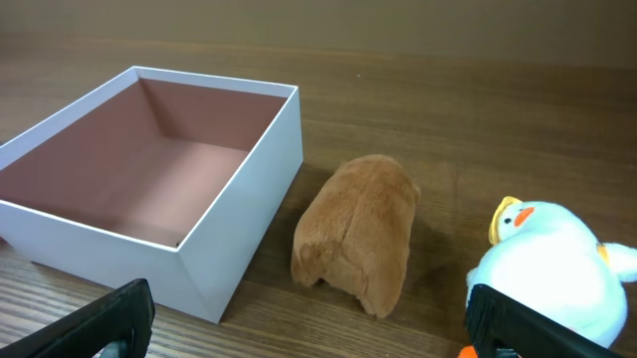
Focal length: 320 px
Q1. For the fingertips, which is closer: the brown plush near (352, 234) or the white penguin-like toy near (560, 271)?
A1. the brown plush

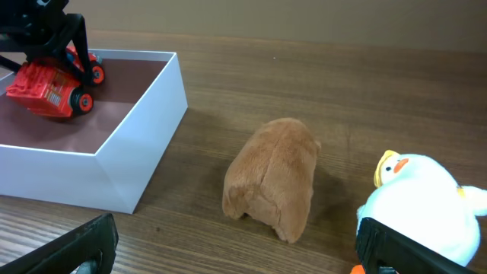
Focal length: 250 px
Q2. For the fingertips, which is closer: the red toy fire truck near (46, 90) or the brown plush near (268, 189)?
A2. the brown plush

